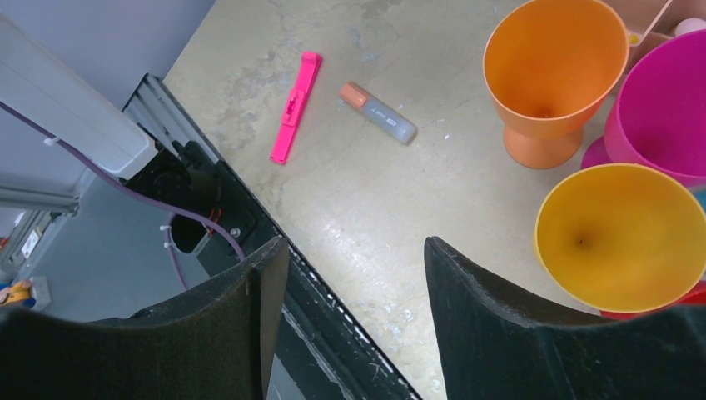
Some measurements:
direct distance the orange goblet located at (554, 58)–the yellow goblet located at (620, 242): 0.143 meters
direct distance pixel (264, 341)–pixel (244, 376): 0.019 meters
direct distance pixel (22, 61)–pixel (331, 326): 0.386 meters
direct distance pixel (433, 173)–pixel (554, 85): 0.156 meters
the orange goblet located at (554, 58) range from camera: 0.272 meters
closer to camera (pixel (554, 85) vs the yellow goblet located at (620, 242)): the yellow goblet located at (620, 242)
